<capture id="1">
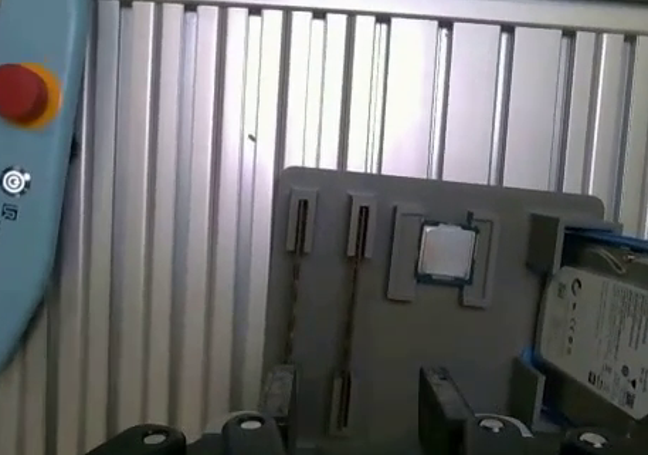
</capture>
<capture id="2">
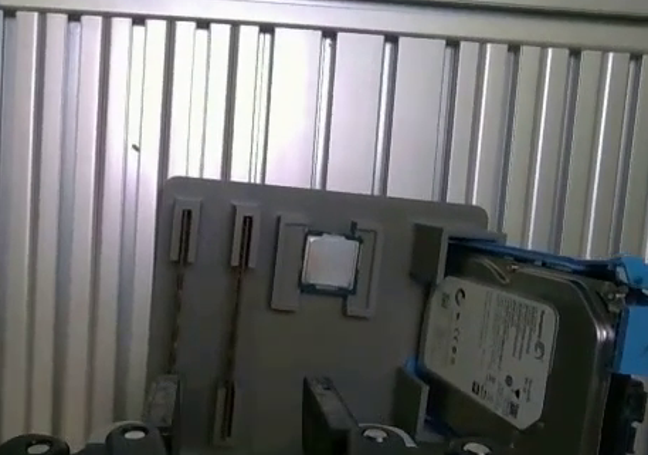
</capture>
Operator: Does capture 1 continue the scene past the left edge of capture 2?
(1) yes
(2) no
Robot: 1
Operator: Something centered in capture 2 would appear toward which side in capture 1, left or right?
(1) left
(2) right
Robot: 2
